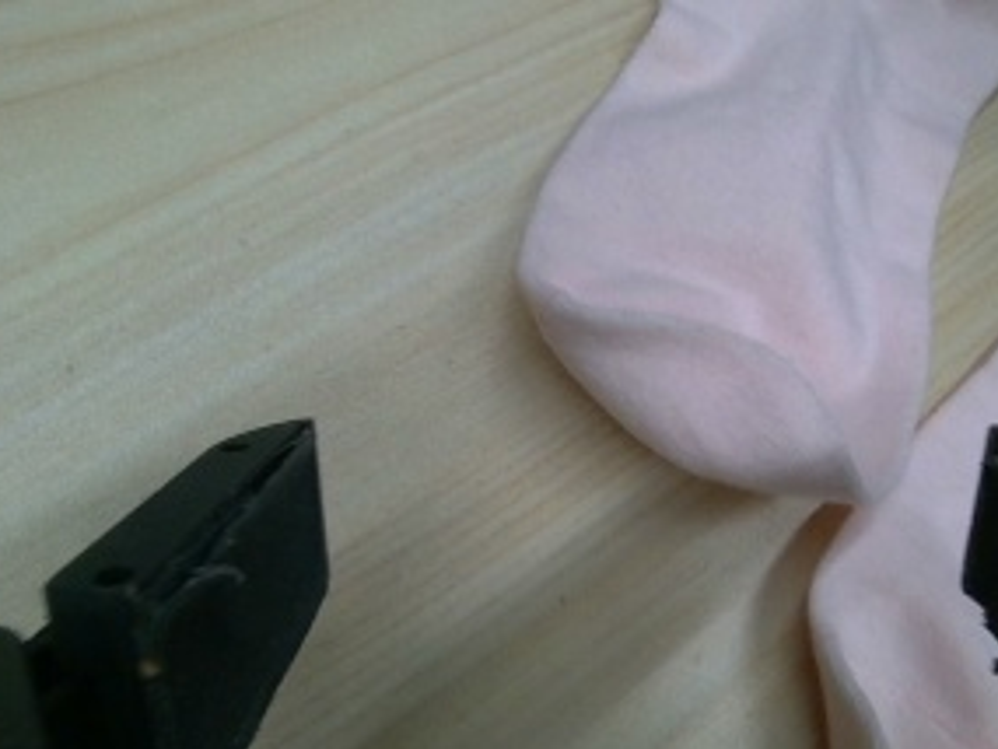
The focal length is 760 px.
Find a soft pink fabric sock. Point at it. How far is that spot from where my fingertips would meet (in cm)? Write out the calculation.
Where the fingertips would meet: at (642, 470), depth ≈ 11.4 cm
Soft pink fabric sock: at (730, 236), depth ≈ 14.4 cm
Ahead = object depth - fingertip depth = 14.4 - 11.4 = 3.0 cm
Right of the fingertips ≈ 1.9 cm
Down from the fingertips ≈ -4.2 cm
Straight-line distance = √(ahead² + right² + down²) = √(3.0² + 1.9² + (-4.2)²) = 5.5 cm
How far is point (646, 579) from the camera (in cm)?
12.9
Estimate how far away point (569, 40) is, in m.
0.154
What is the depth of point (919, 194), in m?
0.168
